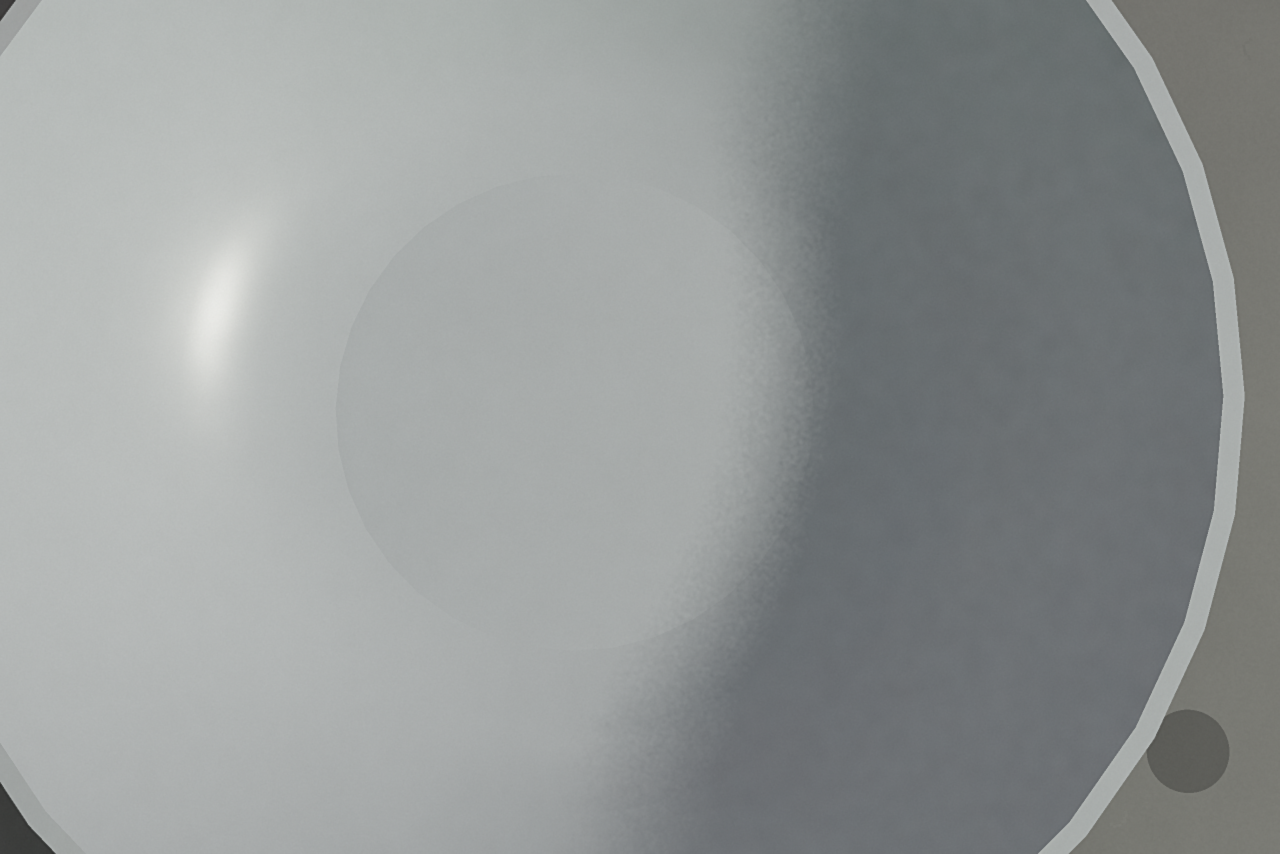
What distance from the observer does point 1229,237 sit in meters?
0.34

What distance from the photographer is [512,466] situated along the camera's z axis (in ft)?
1.08

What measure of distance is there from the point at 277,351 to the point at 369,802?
76 mm

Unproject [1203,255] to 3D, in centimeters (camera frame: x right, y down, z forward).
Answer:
(8.0, -2.4, 28.1)

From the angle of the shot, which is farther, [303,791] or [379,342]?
[379,342]

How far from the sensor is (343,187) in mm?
329

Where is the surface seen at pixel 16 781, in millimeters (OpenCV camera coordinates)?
(-87, 50, 276)

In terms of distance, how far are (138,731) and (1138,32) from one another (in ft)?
0.66

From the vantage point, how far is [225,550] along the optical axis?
1.053ft

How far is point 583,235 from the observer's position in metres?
0.33

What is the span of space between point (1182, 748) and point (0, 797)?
0.649 ft

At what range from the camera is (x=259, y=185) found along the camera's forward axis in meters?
0.32

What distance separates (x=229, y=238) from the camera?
1.058 ft

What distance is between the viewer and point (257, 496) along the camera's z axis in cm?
32.6

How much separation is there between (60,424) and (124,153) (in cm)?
4.3

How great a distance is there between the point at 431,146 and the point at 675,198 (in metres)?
0.04

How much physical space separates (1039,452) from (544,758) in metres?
0.09

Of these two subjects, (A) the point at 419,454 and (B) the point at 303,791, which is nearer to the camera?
(B) the point at 303,791

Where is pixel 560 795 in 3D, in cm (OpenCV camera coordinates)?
(-1.3, 5.9, 31.8)

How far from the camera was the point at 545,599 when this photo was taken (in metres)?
0.33
